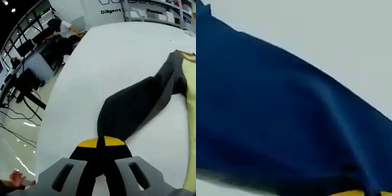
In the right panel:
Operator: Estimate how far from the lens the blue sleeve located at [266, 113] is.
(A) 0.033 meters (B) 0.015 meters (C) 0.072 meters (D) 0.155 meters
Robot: (D) 0.155 meters
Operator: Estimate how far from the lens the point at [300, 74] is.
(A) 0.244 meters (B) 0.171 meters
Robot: (B) 0.171 meters
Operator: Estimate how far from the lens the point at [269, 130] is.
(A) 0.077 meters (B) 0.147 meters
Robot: (B) 0.147 meters
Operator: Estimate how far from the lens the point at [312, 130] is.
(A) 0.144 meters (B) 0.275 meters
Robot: (A) 0.144 meters
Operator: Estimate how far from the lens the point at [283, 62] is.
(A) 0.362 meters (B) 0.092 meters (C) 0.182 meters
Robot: (C) 0.182 meters
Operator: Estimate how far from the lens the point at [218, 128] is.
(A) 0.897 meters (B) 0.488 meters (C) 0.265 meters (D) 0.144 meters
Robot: (D) 0.144 meters
